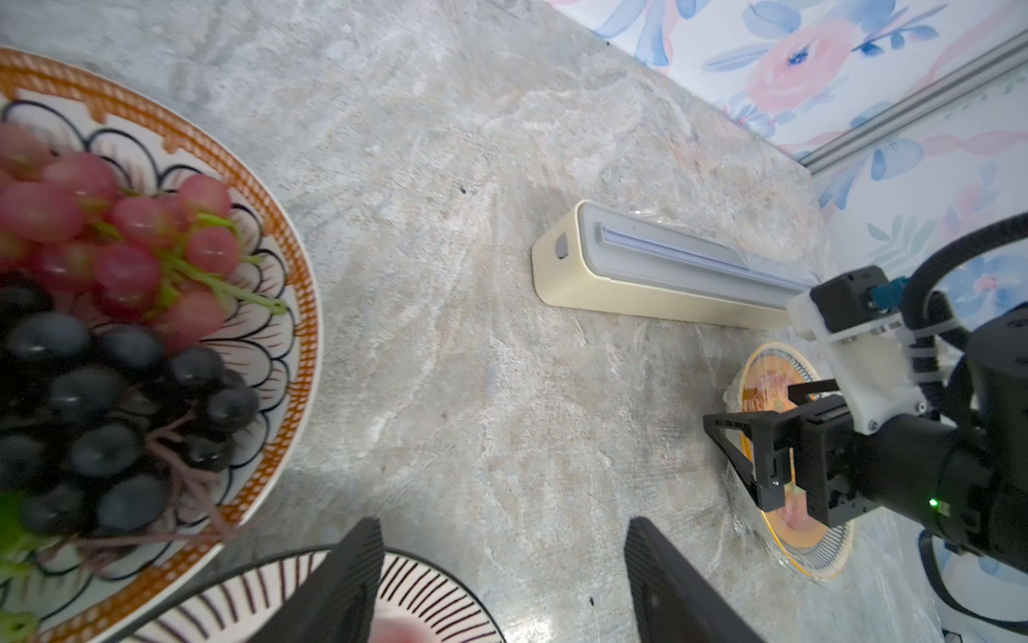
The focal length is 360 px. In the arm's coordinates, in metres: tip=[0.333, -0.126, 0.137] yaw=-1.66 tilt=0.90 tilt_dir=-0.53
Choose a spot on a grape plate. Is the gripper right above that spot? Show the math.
Grape plate: pixel (300, 334)
Spot straight below the gripper: (400, 490)
Offset right in the image ~ -0.059 m
Offset up in the image ~ 0.066 m
Image right, in the arm's axes = (cos(yaw), sin(yaw)) = (cos(-1.66), sin(-1.66)) = (-0.089, -0.996)
Image up, in the arm's axes = (-sin(yaw), cos(yaw)) = (0.996, -0.089)
Move = offset right * image right + offset up * image up = -0.059 * (-0.089, -0.996) + 0.066 * (0.996, -0.089) = (0.071, 0.053) m
Goal = tip + move = (0.333, -0.126) + (0.071, 0.053) = (0.404, -0.073) m
Distance to move = sqrt(0.071**2 + 0.053**2) = 0.089 m
Lined up (within 0.02 m)? 0.089 >= 0.02, so no
